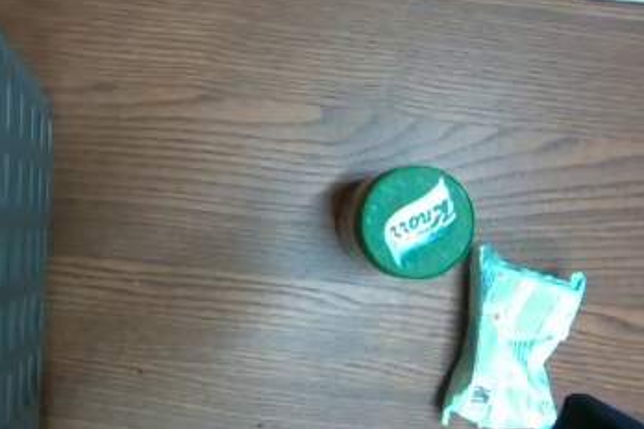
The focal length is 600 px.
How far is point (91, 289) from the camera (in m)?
0.417
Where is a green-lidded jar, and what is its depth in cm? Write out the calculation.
Location: (406, 217)
Edges: (407, 167), (407, 278)
Size in pixels = 278 - 167 = 111 px
Physical size ≈ 6.2 cm
Depth = focal length × physical size / size in pixels = 600 × 6.2 / 111 = 33.5 cm
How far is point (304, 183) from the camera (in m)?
0.425
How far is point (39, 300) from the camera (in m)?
0.377
